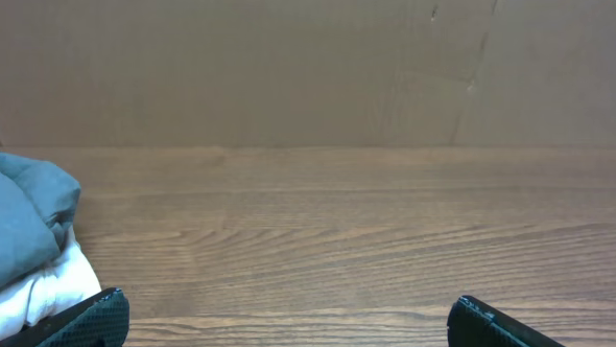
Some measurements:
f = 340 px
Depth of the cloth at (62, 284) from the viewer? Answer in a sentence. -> I'd say 0.283 metres.
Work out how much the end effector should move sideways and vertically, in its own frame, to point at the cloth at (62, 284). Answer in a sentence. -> Go 0.193 metres left and 0.126 metres down.
